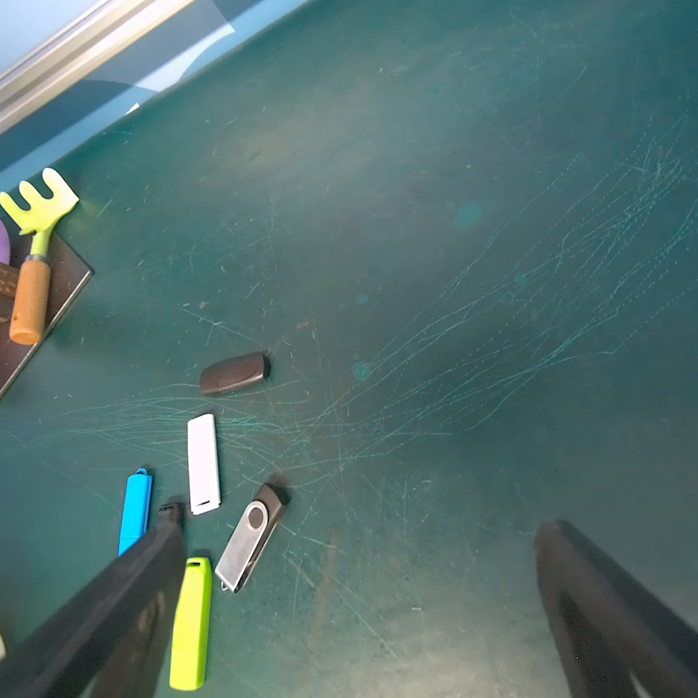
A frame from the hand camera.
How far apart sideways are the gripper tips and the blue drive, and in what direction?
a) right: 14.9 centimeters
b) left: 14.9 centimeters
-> b)
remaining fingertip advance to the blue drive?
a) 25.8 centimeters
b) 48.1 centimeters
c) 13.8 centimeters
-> c)
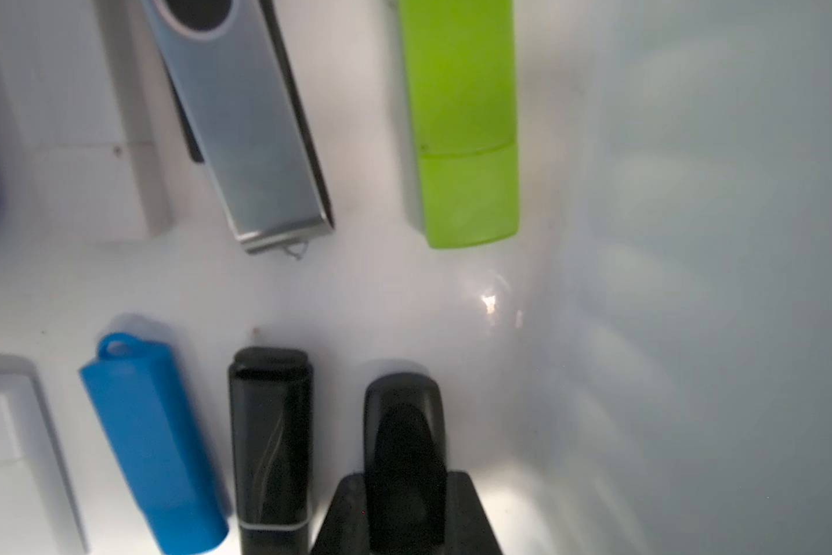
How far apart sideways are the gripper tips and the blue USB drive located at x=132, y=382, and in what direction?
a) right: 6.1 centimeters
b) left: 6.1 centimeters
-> b)
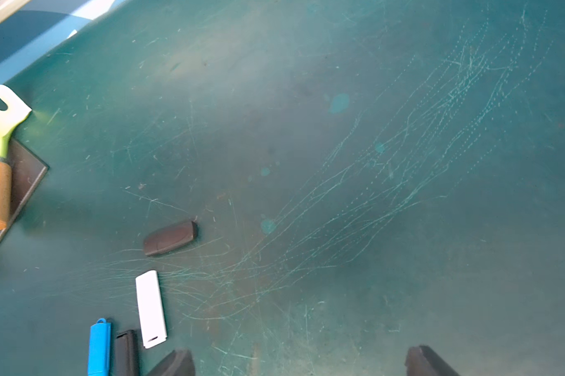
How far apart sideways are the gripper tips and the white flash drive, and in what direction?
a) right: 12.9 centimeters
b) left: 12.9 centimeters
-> b)
